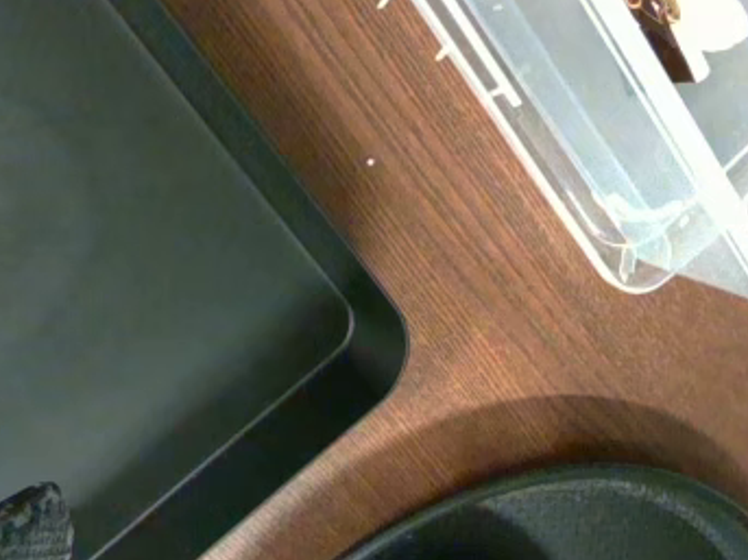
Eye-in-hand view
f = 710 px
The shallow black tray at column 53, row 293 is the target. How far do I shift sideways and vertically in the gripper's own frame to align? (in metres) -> Left by 0.129 metres and down by 0.044 metres.
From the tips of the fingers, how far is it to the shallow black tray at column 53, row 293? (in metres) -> 0.201 metres.
